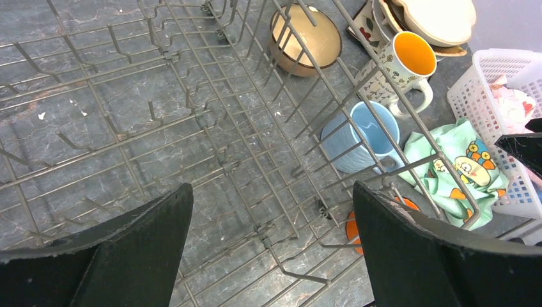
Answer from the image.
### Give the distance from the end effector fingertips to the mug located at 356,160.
0.30 m in a straight line.

